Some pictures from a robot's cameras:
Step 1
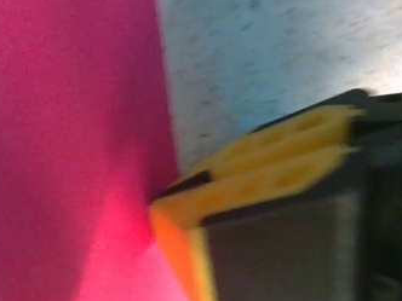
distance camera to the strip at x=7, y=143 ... 112 millimetres
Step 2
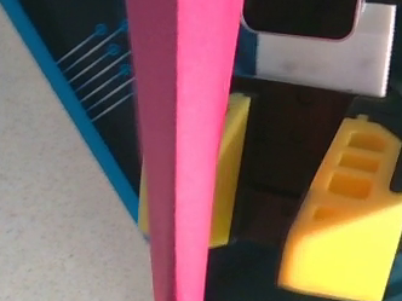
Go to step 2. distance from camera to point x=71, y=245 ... 554 millimetres
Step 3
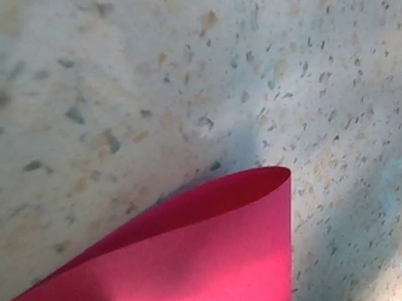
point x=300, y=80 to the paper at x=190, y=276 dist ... 52 millimetres
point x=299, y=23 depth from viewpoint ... 106 millimetres
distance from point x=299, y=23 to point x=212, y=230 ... 49 millimetres
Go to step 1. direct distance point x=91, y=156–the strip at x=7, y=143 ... 24 millimetres
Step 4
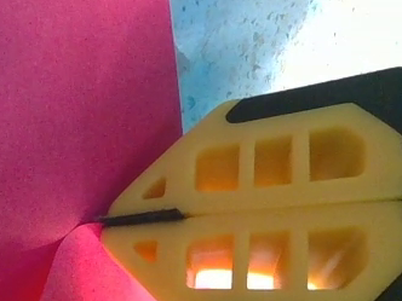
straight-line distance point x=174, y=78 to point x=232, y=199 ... 37 millimetres
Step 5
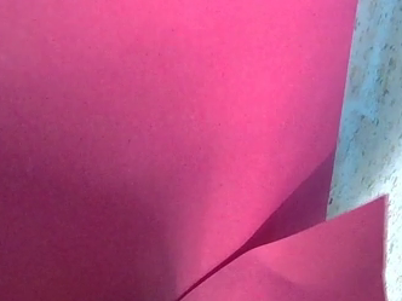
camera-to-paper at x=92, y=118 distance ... 63 millimetres
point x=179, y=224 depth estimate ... 85 millimetres
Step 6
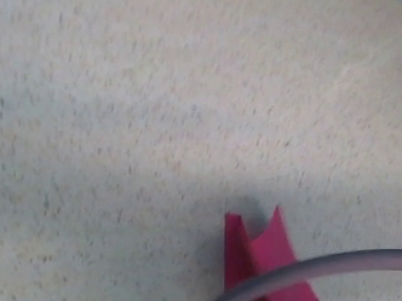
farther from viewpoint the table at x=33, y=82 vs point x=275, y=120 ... point x=275, y=120
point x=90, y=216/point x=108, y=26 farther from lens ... point x=108, y=26
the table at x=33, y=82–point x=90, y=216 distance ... 114 millimetres
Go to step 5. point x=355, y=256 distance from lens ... 113 millimetres
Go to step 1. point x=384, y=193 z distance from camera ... 96 millimetres
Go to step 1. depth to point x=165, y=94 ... 146 millimetres
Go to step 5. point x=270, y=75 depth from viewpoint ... 94 millimetres
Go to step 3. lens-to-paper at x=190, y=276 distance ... 102 millimetres
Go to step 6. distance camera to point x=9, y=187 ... 315 millimetres
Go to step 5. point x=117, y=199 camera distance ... 71 millimetres
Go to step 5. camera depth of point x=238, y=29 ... 82 millimetres
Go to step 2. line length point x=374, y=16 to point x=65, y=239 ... 460 millimetres
